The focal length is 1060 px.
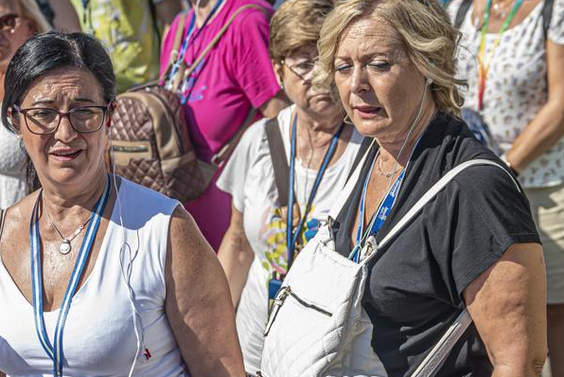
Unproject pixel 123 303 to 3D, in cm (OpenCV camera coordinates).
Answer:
(-37, 27, 248)

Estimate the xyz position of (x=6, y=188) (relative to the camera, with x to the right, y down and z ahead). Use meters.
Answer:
(-1.12, 0.00, 4.24)

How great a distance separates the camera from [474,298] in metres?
2.44

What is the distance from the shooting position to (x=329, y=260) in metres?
2.49

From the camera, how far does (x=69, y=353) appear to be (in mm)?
2473

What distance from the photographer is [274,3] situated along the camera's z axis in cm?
457

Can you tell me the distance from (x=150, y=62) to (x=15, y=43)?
4.13 ft

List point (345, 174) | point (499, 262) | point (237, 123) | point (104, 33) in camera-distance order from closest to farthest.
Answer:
1. point (499, 262)
2. point (345, 174)
3. point (237, 123)
4. point (104, 33)

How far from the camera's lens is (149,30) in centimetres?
548

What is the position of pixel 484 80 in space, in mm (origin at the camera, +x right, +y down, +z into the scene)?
(790, -426, 4191)

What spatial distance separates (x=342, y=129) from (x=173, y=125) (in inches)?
30.4

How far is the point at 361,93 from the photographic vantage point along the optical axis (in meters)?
2.64

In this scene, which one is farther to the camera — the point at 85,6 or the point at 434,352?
the point at 85,6

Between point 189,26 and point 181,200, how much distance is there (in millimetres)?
843

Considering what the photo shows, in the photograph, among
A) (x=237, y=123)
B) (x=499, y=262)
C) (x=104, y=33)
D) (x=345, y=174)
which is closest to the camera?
(x=499, y=262)

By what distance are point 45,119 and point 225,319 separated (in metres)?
0.66

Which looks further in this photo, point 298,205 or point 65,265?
point 298,205

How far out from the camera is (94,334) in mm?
2458

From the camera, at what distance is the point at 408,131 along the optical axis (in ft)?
8.70

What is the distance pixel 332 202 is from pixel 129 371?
102 cm

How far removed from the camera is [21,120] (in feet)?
8.63

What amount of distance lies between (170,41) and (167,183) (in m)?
0.89

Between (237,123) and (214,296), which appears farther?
(237,123)
